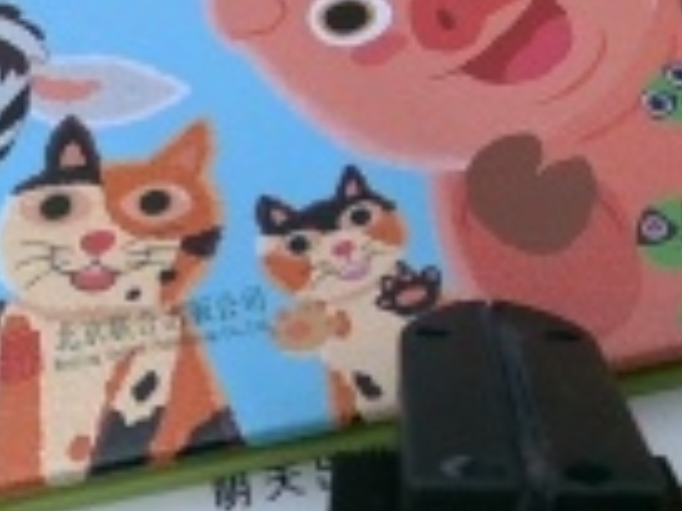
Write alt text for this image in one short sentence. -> A blurry close-up of a book cover with two cartoon calico cats and a big pink pig on a blue background, with a black gripper part in front.
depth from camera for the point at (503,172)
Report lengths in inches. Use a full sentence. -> Seen from the camera, the point at (503,172) lies at a depth of 4.7 inches.
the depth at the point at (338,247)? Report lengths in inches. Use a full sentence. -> Relative to the camera, the point at (338,247) sits at a depth of 4.6 inches.
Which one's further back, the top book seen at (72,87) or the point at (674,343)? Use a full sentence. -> Of the two, the top book seen at (72,87) and the point at (674,343), the farther is the top book seen at (72,87).
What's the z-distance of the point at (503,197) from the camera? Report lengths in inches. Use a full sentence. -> In camera coordinates, the point at (503,197) has a depth of 4.7 inches.
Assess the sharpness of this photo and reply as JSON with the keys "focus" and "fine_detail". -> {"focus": "soft and blurry", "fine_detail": "poor, with small print hard to read"}
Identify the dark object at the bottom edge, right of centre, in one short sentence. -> It looks like the black tip of the gripper.
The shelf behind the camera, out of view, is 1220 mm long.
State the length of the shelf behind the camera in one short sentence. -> The shelf behind the camera is 1220 mm long.
